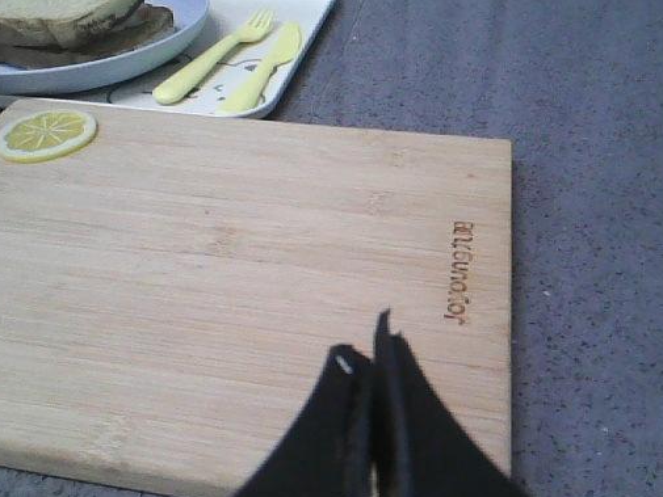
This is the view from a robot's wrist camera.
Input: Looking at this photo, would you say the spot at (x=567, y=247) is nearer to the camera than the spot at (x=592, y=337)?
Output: No
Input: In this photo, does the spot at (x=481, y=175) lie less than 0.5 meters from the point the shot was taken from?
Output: Yes
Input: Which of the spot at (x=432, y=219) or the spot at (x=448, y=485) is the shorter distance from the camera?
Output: The spot at (x=448, y=485)
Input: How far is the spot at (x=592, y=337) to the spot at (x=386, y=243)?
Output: About 0.104 meters
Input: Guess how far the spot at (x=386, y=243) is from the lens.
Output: About 0.319 meters
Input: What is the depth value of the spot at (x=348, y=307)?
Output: About 0.288 meters
